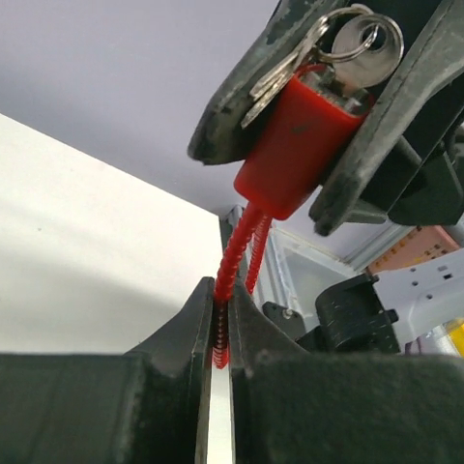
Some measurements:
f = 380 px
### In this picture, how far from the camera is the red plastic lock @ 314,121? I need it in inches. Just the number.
3.1

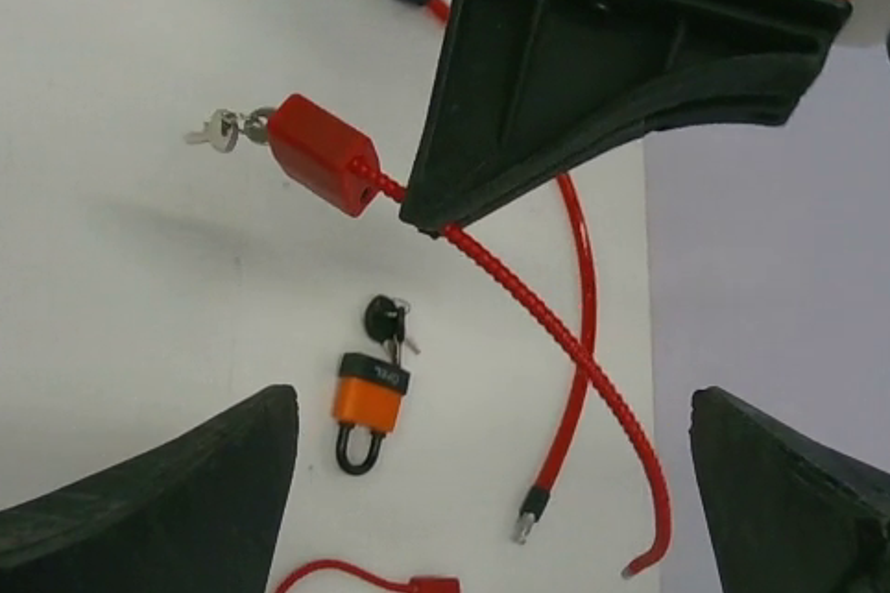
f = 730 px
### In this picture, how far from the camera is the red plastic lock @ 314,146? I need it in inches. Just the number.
8.6

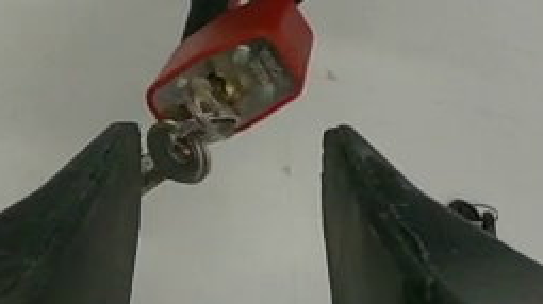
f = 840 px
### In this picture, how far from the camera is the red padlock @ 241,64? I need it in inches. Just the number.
6.9

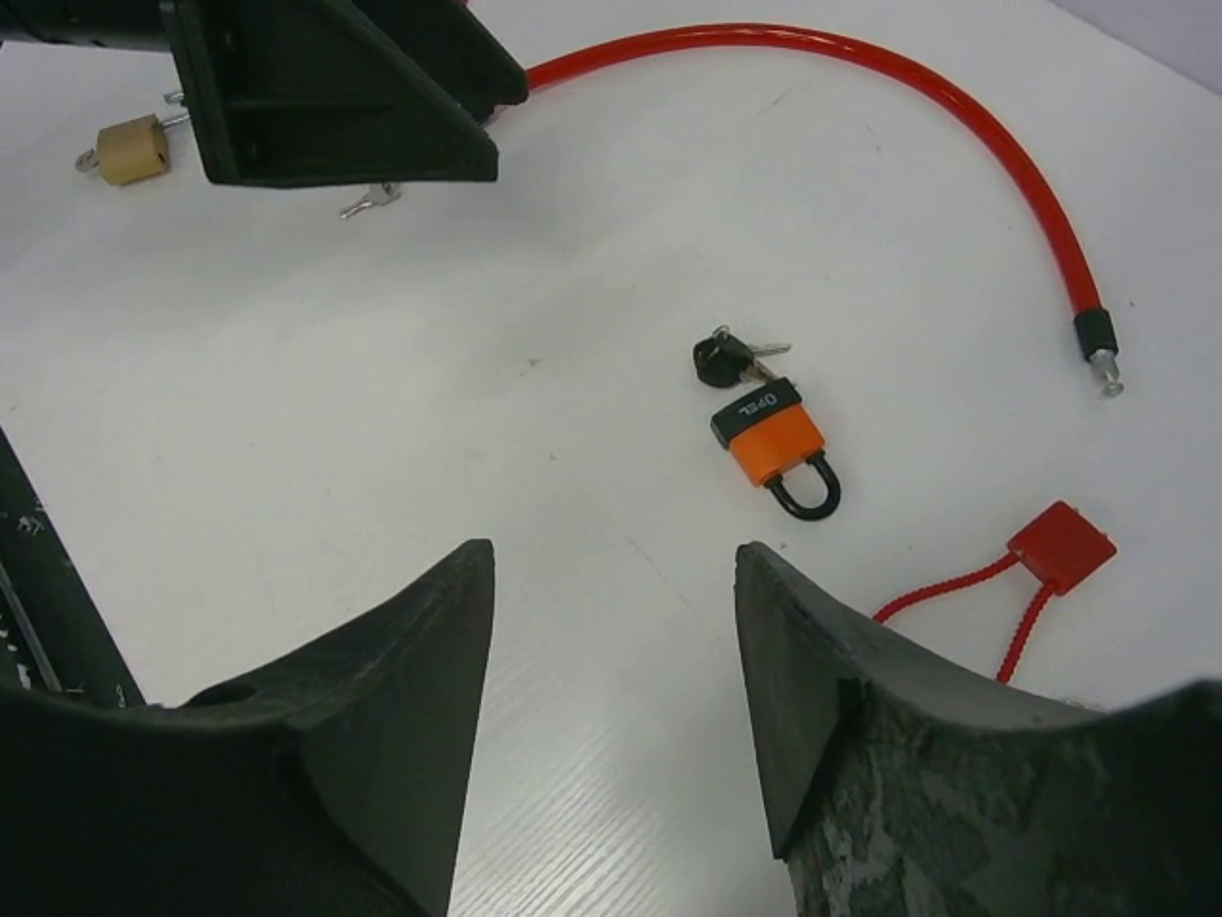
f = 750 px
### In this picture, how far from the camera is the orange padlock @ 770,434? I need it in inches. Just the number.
14.7

